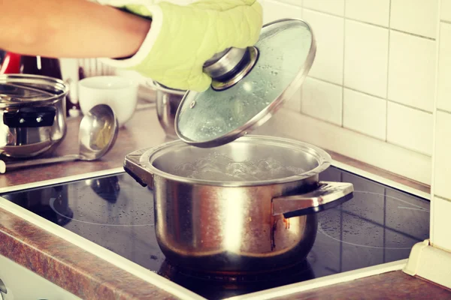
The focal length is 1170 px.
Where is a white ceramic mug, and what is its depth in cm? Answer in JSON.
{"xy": [109, 95], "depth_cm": 190.4}
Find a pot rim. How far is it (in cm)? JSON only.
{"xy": [251, 138], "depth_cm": 151.0}
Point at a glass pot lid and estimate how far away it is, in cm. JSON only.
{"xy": [249, 86], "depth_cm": 139.4}
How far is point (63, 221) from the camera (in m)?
1.509
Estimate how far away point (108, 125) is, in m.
1.819
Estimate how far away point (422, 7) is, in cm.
156.1
